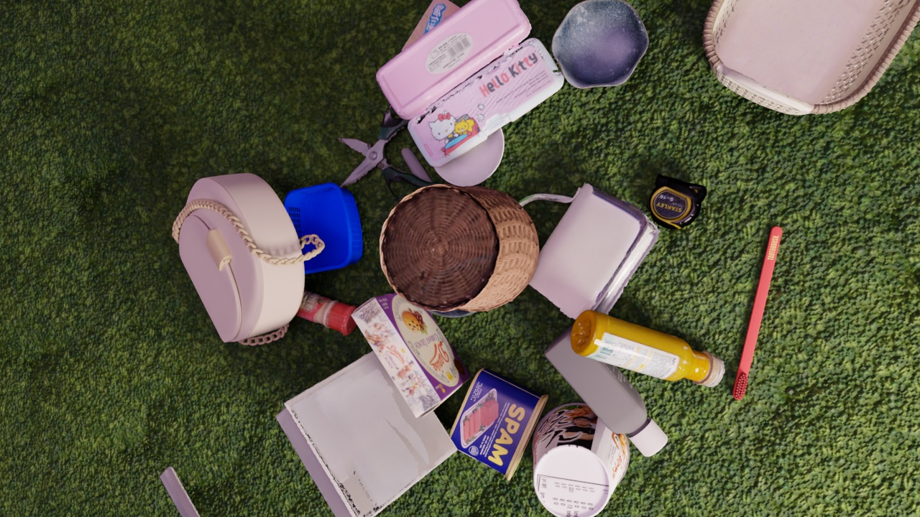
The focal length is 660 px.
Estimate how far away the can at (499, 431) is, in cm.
85.0
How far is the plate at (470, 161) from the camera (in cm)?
86.0
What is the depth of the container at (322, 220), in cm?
90.2
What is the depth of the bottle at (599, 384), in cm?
79.9
